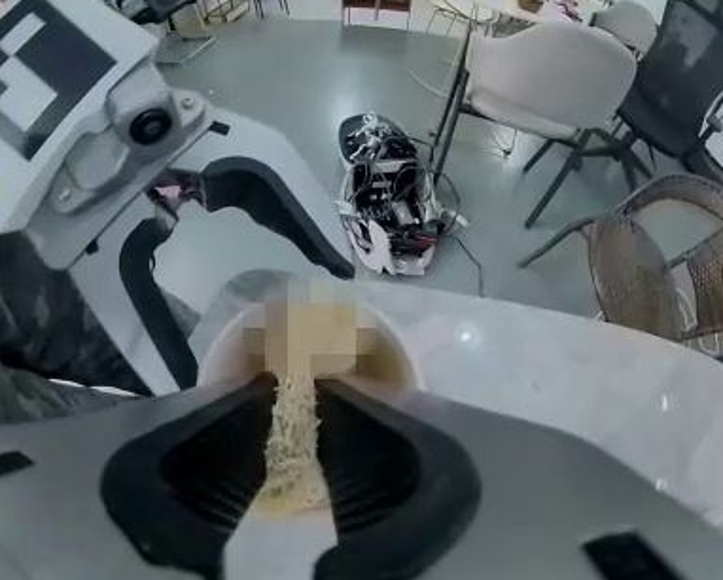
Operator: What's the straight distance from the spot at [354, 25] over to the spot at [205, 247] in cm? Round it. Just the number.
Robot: 220
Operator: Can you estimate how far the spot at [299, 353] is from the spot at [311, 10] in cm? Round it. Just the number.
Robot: 324
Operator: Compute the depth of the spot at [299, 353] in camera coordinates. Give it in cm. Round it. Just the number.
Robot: 11
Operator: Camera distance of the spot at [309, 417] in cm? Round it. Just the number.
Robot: 11
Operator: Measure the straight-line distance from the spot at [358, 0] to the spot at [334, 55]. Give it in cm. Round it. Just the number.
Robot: 77
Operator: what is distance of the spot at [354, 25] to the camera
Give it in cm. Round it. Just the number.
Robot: 174
